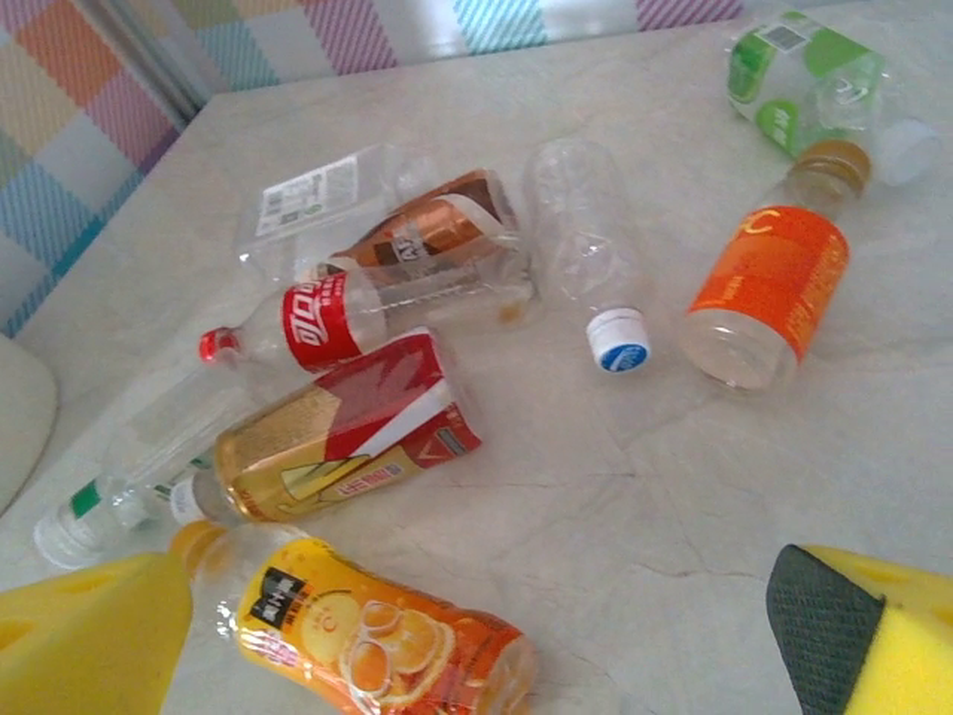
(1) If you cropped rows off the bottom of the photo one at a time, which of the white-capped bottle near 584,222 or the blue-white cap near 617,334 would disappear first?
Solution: the blue-white cap
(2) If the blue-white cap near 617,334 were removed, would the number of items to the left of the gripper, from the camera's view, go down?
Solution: no
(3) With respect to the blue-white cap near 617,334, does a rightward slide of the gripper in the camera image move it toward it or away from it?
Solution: toward it
